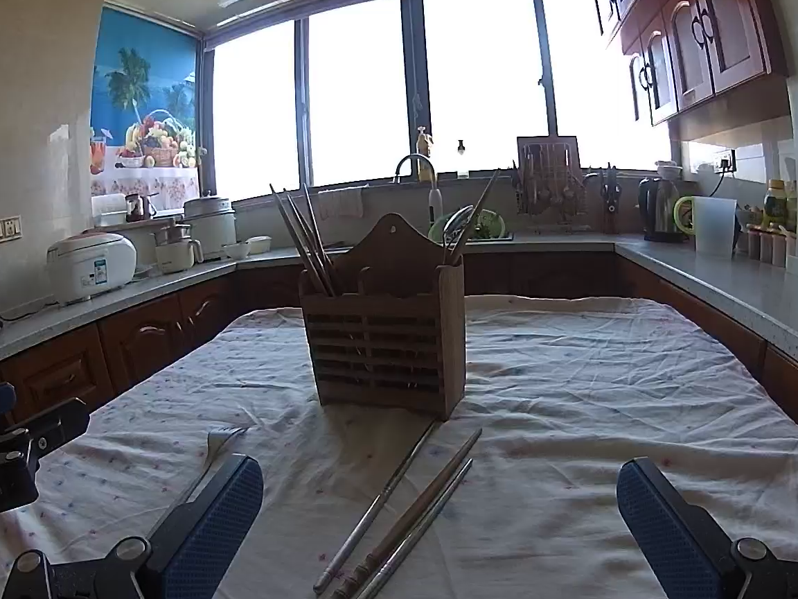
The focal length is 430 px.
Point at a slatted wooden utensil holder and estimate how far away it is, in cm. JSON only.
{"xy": [387, 342], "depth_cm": 38.6}
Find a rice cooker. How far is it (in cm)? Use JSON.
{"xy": [87, 263], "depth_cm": 104.1}
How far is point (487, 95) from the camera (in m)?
1.909
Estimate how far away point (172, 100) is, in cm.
181.8
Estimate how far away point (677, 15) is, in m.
0.953
